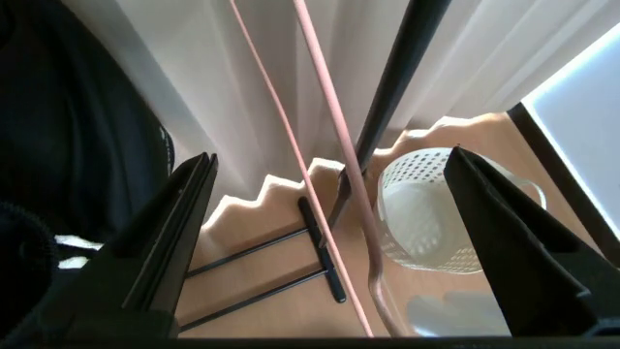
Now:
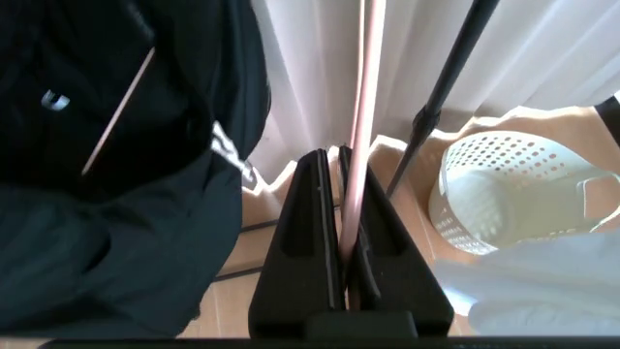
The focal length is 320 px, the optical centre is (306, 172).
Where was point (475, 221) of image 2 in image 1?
[417, 235]
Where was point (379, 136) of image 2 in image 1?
[315, 159]
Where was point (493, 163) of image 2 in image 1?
[427, 176]
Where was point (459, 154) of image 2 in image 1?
[395, 172]
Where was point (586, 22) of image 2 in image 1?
[493, 43]
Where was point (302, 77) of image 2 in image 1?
[217, 116]
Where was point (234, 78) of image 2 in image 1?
[110, 148]
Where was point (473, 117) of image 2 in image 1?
[404, 131]
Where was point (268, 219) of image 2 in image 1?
[205, 261]
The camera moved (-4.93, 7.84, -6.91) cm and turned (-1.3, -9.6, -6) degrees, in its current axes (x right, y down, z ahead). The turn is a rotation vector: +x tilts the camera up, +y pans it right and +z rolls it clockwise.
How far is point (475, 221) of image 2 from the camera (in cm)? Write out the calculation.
In image 1: (417, 235)
Lens distortion: small
With the camera's turn undone = (417, 235) rotated by (1.3, 9.6, 6) degrees = (473, 247)
Disparity in y = 247 − 221 = 26 px
Pixels from centre = 247 − 172 = 75 px
Depth = (focal length × move down − pixels from centre × move ahead) ÷ disparity = (320 × 7.84 − 75 × (-6.91)) ÷ 26 = (2508.8 − (-518.25)) ÷ 26 = 3027.05 ÷ 26 = 116.4 cm
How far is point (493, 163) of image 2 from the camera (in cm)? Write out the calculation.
In image 1: (427, 176)
Lens distortion: small
With the camera's turn undone = (427, 176) rotated by (1.3, 9.6, 6) degrees = (492, 185)
Disparity in y = 185 − 163 = 22 px
Pixels from centre = 185 − 172 = 13 px
Depth = (focal length × move down − pixels from centre × move ahead) ÷ disparity = (320 × 7.84 − 13 × (-6.91)) ÷ 22 = (2508.8 − (-89.83)) ÷ 22 = 2598.63 ÷ 22 = 118.1 cm
